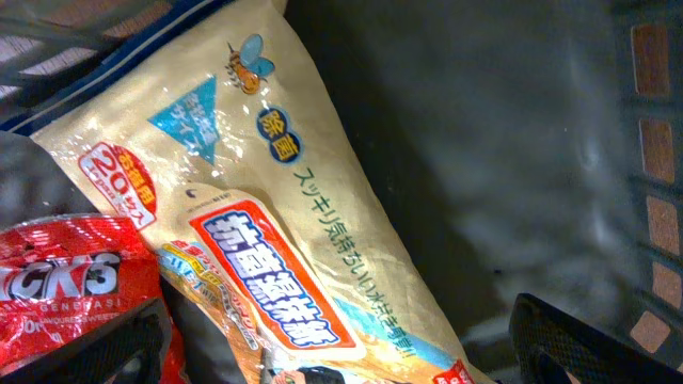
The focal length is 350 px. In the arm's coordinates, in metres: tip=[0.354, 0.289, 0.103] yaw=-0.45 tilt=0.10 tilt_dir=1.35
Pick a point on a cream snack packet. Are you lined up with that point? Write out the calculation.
Cream snack packet: at (205, 150)
Spot straight below the gripper: (343, 236)
Offset right in the picture: about -0.055 m
Offset up in the picture: about 0.033 m
Picture right, in the arm's axes = (cos(yaw), sin(yaw)) = (cos(-0.45), sin(-0.45)) = (0.900, -0.435)
Picture up, in the arm's axes = (-sin(yaw), cos(yaw)) = (0.435, 0.900)
Move = offset right * picture right + offset up * picture up = -0.055 * (0.900, -0.435) + 0.033 * (0.435, 0.900) = (-0.035, 0.054) m
New position = tip + move = (0.354, 0.289) + (-0.035, 0.054) = (0.319, 0.343) m
Distance to move = sqrt((-0.035)^2 + 0.054^2) = 0.064 m
Lined up (within 0.02 m)? 0.064 >= 0.02, so no
